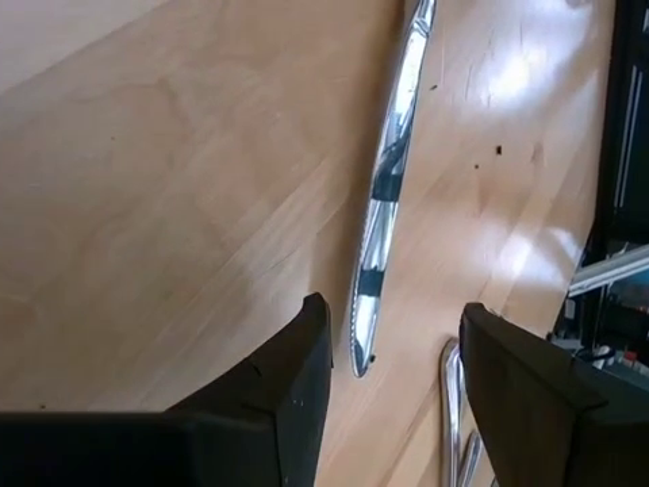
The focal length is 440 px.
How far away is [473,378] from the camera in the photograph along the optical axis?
0.297 ft

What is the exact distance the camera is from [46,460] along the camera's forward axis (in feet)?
0.120

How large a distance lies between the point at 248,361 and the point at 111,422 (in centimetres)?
3.9

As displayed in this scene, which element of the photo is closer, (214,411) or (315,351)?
(214,411)

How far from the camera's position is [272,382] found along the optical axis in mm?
66

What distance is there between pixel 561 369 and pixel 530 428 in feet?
0.035

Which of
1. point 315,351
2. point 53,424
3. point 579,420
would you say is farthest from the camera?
point 315,351

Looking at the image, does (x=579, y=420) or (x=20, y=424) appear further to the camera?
(x=579, y=420)

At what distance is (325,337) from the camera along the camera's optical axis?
90mm

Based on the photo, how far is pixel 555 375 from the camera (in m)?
0.066

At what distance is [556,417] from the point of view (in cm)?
6.1

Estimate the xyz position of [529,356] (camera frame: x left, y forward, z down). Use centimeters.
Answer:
(-3.5, 7.3, 2.0)

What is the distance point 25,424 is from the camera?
3.6 centimetres

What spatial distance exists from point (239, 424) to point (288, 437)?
0.91 inches

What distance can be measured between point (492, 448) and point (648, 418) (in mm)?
40

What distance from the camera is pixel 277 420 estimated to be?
62mm

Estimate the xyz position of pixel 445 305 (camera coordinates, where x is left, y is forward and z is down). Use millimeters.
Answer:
(-66, 236, 34)

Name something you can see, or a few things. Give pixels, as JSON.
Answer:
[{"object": "knife", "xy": [383, 204]}]
